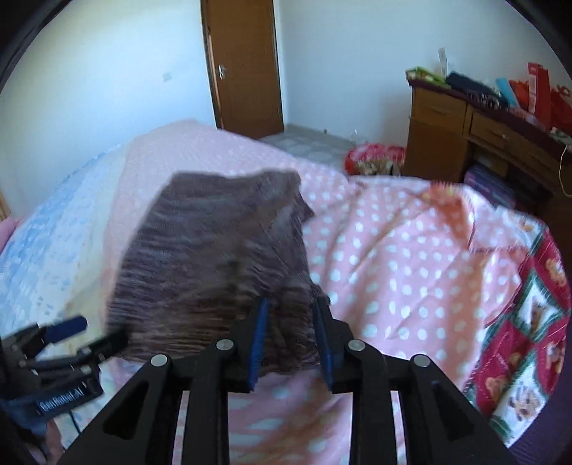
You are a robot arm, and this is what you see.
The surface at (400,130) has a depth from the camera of 146.3 centimeters.
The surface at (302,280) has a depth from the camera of 14.7 centimeters.
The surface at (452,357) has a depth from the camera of 11.5 centimeters.
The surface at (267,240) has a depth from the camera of 17.0 centimeters.
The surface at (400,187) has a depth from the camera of 27.1 centimeters.
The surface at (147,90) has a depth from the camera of 141.0 centimeters.
